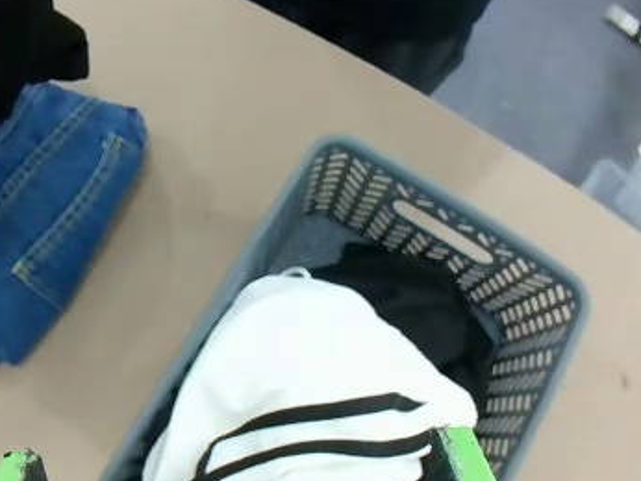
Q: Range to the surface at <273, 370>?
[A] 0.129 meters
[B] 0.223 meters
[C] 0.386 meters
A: C
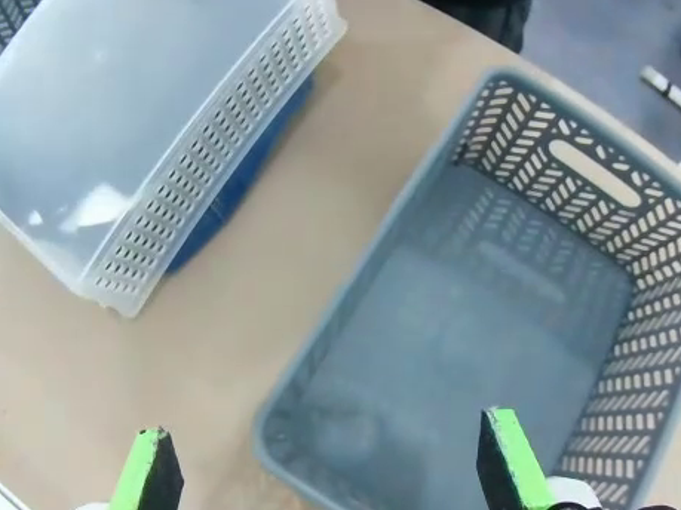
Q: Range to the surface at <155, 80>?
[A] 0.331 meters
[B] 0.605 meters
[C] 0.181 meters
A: A
